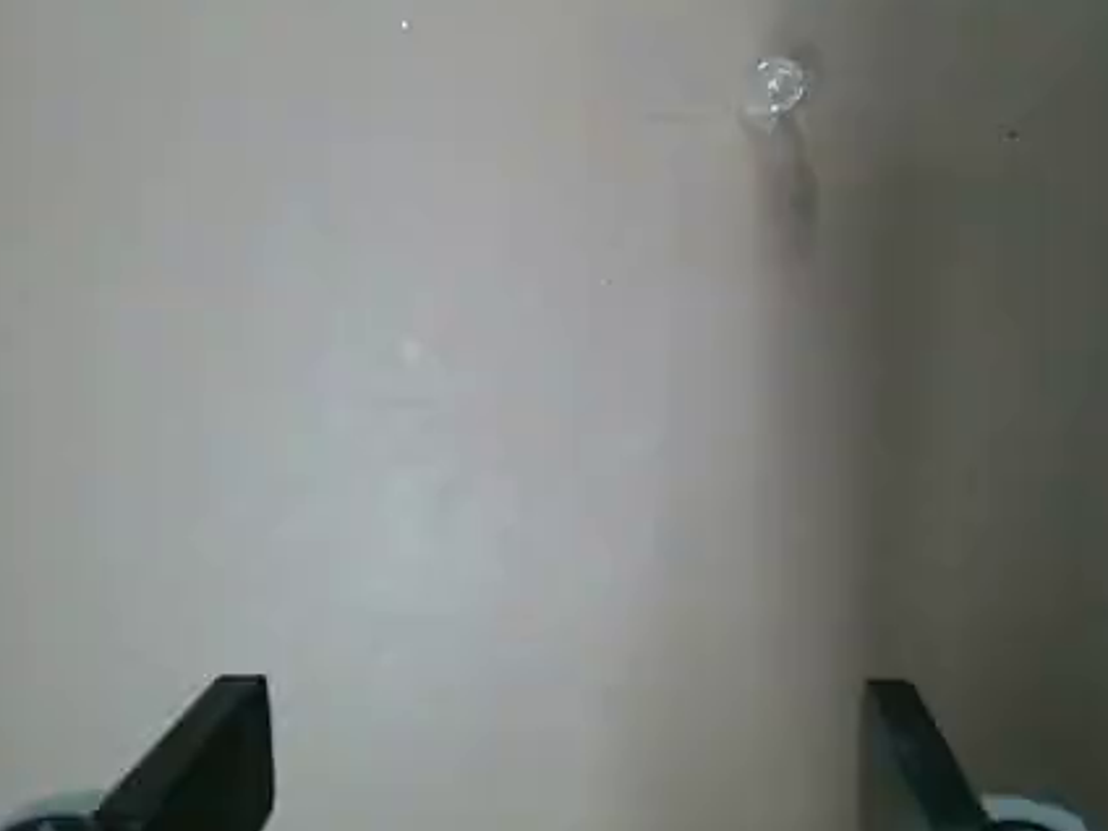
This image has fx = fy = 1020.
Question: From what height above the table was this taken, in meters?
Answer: The camera is 0.563 metres above the table.

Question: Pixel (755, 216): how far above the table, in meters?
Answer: Pixel (755, 216) is 0.000 metres above the table.

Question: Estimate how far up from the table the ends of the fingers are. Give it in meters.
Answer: To bring its tips level with the table, the hand must descend 0.416 metres.

